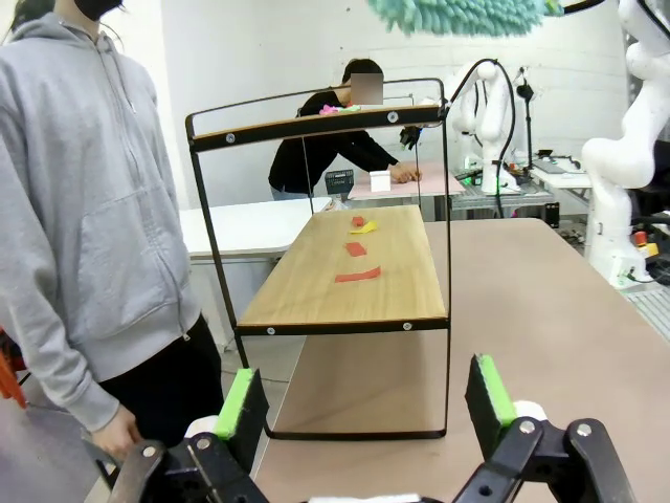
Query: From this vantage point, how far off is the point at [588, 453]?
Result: 3.1 in.
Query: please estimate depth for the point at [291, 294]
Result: 15.9 in.
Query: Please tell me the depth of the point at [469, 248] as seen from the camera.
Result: 34.2 in.
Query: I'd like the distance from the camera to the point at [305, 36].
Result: 114.0 in.
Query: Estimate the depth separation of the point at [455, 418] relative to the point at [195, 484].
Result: 12.6 in.
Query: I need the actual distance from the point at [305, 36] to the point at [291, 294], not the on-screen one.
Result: 128.7 in.
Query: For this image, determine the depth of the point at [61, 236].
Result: 15.7 in.
